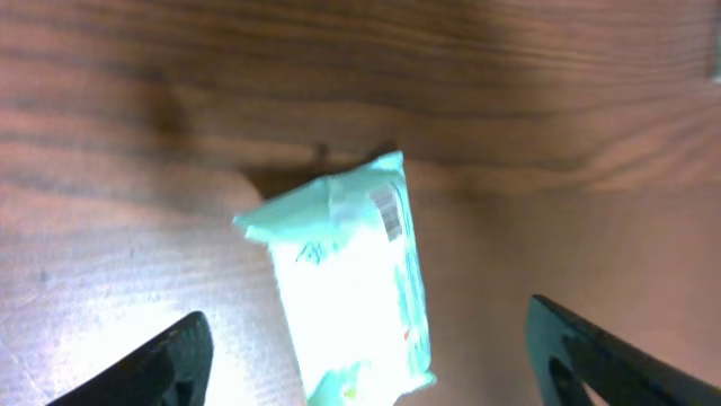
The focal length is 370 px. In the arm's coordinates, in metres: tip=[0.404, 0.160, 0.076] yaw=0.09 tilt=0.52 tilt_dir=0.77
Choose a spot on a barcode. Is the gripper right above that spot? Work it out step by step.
Barcode: pixel (386, 191)
Where the gripper would land: (284, 256)
Gap right in the picture ≈ 0.036 m
Gap up in the picture ≈ 0.033 m
Picture right, in the arm's axes = (cos(yaw), sin(yaw)) = (cos(0.09), sin(0.09)) = (0.996, 0.090)
Picture up, in the arm's axes = (-sin(yaw), cos(yaw)) = (-0.090, 0.996)
Move = gap right · picture right + gap up · picture up = 0.036 · (0.996, 0.090) + 0.033 · (-0.090, 0.996) = (0.033, 0.036) m
New position = tip + move = (0.404, 0.160) + (0.033, 0.036) = (0.437, 0.196) m
Distance to move = √(0.033² + 0.036²) = 0.049 m
Lined up (within 0.02 m)? 0.049 ≥ 0.02, so no
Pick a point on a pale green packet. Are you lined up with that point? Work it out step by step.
Pale green packet: pixel (334, 229)
Where the gripper would land: (284, 256)
Gap right in the picture ≈ 0.012 m
Gap up in the picture ≈ 0.019 m
Picture right, in the arm's axes = (cos(yaw), sin(yaw)) = (cos(0.09), sin(0.09)) = (0.996, 0.090)
Picture up, in the arm's axes = (-sin(yaw), cos(yaw)) = (-0.090, 0.996)
Move = gap right · picture right + gap up · picture up = 0.012 · (0.996, 0.090) + 0.019 · (-0.090, 0.996) = (0.010, 0.020) m
New position = tip + move = (0.404, 0.160) + (0.010, 0.020) = (0.414, 0.180) m
Distance to move = √(0.010² + 0.020²) = 0.022 m
Lined up (within 0.02 m)? 0.022 ≥ 0.02, so no
